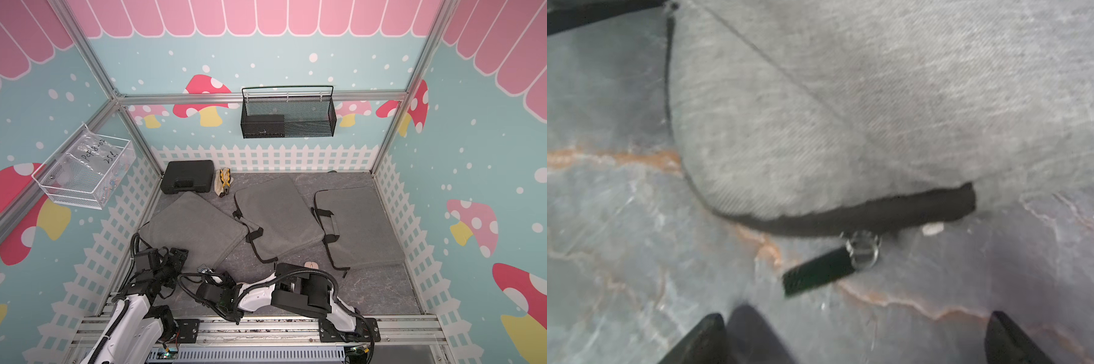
To center the gripper's aim on the grey laptop bag located at (904, 39), which vertical direction in the camera picture?
up
Would the gripper still be short of the grey laptop bag located at (904, 39) after advancing 9cm in the direction it points? Yes or no?
no
sideways move needed to align with the grey laptop bag located at (904, 39) (centimeters)?
1.2cm right
